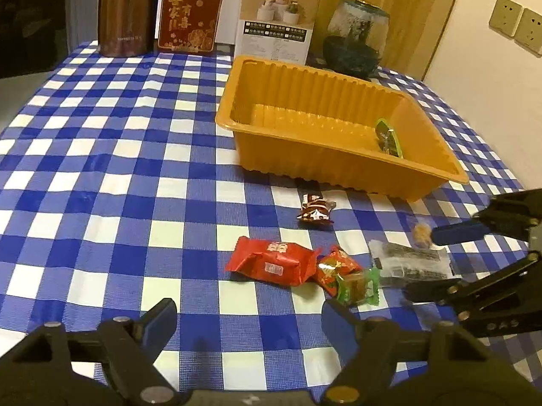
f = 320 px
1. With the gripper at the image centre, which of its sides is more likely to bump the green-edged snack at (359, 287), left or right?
right
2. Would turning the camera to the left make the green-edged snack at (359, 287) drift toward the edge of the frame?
yes
